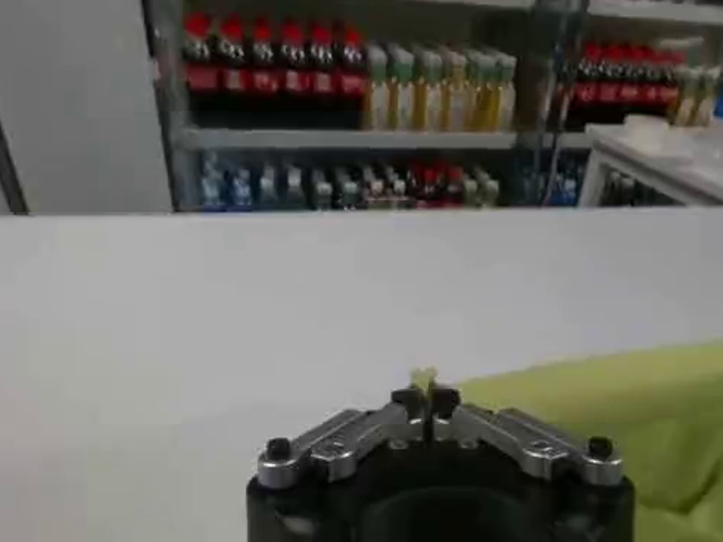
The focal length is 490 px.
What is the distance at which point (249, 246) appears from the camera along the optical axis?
0.535m

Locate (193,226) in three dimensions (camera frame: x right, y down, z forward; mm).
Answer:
(-192, -51, 573)

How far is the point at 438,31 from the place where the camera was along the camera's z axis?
153.4 cm

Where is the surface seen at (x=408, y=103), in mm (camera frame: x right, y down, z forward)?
(127, -442, 1287)

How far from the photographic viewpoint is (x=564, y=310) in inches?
17.43

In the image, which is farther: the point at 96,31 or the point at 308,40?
the point at 96,31

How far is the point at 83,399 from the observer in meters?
0.329

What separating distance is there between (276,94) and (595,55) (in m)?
0.916

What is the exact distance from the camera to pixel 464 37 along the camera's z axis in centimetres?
155.8

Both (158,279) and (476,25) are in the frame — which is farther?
(476,25)

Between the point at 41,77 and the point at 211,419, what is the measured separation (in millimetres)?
1730

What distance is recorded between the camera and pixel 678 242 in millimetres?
589

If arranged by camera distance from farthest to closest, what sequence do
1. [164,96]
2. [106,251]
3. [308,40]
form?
[308,40], [164,96], [106,251]

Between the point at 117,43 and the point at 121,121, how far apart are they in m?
0.241

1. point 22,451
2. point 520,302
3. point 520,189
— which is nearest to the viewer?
point 22,451

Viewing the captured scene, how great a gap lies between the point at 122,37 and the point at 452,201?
1155mm

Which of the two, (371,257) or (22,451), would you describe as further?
(371,257)

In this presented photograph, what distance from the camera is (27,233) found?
0.540 m

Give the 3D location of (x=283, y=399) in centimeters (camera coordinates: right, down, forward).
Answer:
(-5.2, 8.7, 33.2)

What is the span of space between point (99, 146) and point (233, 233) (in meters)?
1.430

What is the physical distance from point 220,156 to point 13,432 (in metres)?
1.291

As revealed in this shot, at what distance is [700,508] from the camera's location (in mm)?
259

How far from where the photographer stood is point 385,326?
0.413m
